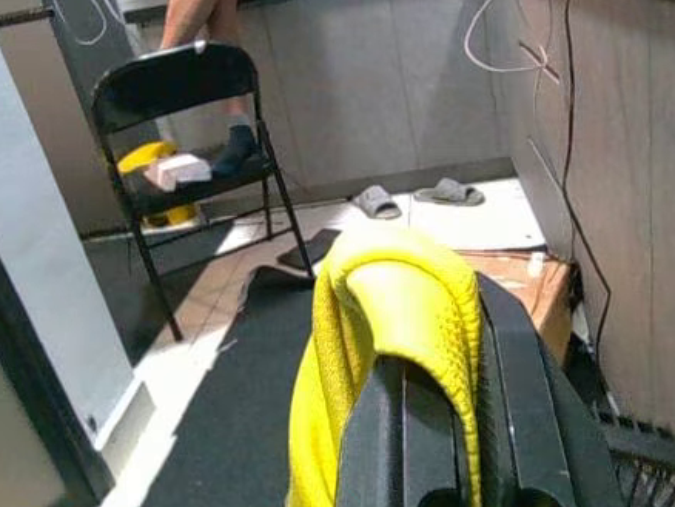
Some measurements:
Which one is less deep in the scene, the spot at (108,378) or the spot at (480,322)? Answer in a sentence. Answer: The spot at (480,322) sits closer.
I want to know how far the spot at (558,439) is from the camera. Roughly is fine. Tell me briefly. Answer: Somewhere near 7 cm.
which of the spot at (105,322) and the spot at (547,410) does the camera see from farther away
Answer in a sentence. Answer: That's the spot at (105,322).
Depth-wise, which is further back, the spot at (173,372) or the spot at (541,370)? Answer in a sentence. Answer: That's the spot at (173,372).
